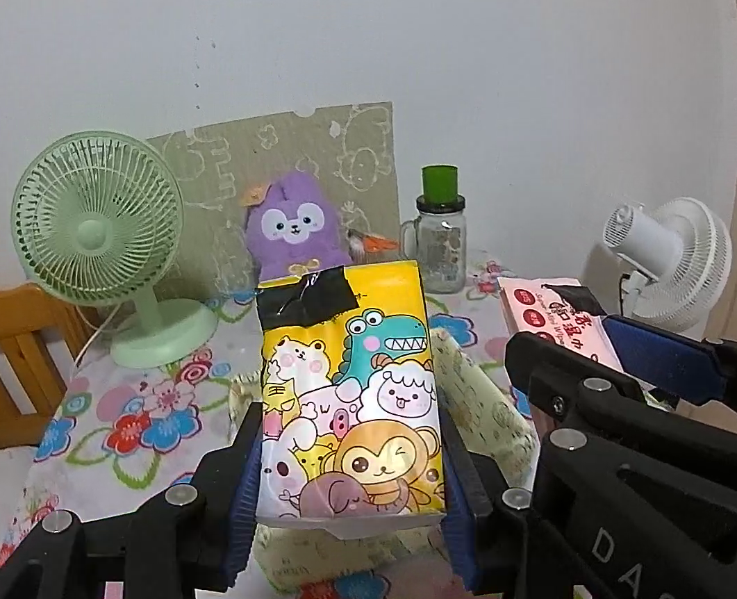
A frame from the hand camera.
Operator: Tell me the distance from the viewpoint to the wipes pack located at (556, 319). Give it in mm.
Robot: 142 millimetres
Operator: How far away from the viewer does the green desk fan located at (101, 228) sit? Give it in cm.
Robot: 39.0 centimetres
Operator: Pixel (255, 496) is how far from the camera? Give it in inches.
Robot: 3.5 inches
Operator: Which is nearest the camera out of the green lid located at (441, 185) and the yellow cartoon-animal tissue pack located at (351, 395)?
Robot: The yellow cartoon-animal tissue pack
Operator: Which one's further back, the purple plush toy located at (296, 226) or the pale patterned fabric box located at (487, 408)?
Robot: The purple plush toy
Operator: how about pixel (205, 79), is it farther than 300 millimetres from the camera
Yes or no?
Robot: Yes
